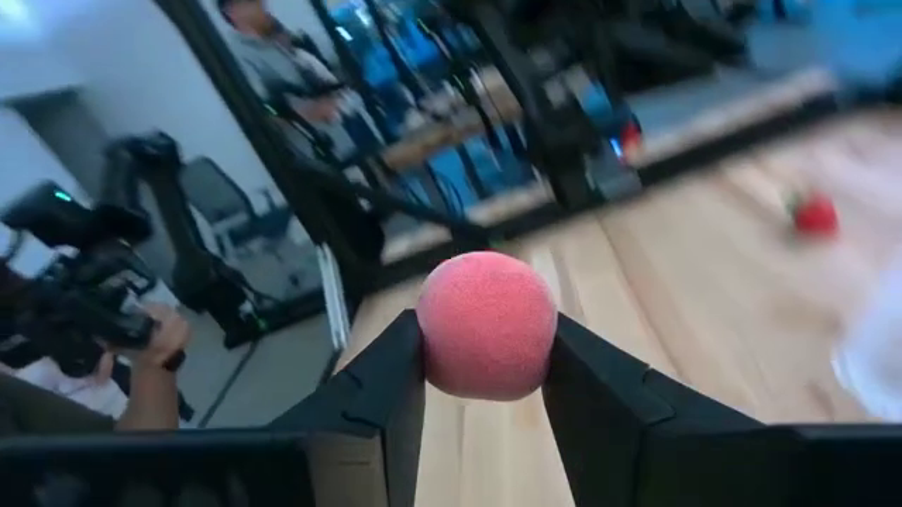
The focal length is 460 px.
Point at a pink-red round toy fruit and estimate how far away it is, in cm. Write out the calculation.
Pixel: (488, 317)
Edges: (486, 251), (486, 399)
Span in pixels = 399 − 251 = 148 px
Physical span ≈ 3.1 cm
Distance from the camera = focal length × physical span ÷ span in pixels = 460 × 3.1 ÷ 148 = 9.6 cm
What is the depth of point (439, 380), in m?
0.09
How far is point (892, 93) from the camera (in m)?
0.53
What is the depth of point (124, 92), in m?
3.45
